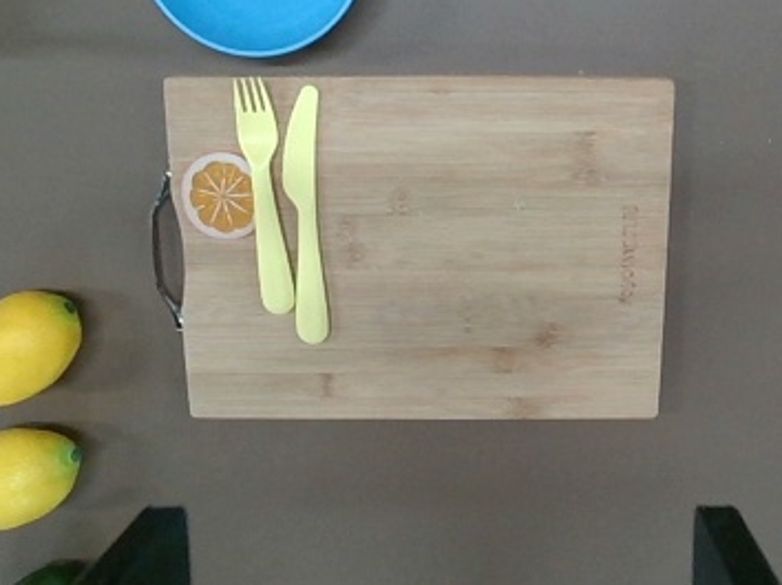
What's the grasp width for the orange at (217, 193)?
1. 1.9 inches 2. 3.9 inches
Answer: 1
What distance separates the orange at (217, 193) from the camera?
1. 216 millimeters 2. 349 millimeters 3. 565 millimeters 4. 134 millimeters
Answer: 3
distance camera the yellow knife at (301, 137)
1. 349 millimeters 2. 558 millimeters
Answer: 2
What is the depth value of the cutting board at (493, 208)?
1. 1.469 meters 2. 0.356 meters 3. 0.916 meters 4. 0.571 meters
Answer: 4
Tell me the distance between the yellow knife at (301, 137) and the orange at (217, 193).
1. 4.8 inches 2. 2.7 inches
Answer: 2
